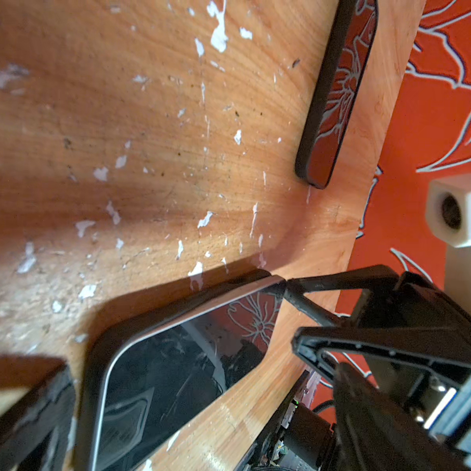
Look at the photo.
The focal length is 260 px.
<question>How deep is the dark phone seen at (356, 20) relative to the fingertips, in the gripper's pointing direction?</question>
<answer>It's 178 millimeters.</answer>
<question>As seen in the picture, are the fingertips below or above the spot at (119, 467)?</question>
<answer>The fingertips appear above the spot at (119, 467) in the picture.</answer>
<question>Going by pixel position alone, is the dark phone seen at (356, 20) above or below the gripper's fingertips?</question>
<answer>In the picture, the dark phone seen at (356, 20) is above the gripper's fingertips.</answer>
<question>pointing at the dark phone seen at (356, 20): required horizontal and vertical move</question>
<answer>Slide 120 millimeters right and 128 millimeters up.</answer>
